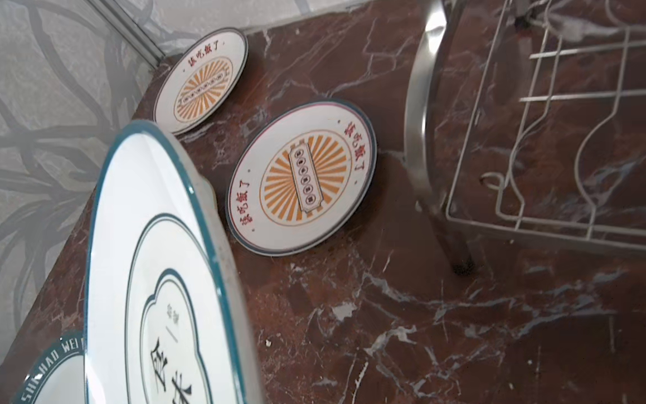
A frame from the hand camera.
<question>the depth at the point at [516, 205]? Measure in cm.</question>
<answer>about 31.4 cm</answer>
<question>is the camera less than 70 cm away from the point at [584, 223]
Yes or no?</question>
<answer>yes</answer>
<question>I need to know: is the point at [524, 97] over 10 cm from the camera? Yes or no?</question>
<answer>yes</answer>
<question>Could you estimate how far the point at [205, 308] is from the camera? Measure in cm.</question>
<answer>about 12.0 cm</answer>
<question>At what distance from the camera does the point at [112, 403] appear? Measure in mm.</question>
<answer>about 186 mm</answer>
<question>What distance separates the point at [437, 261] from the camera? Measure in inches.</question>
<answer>about 12.5 in</answer>
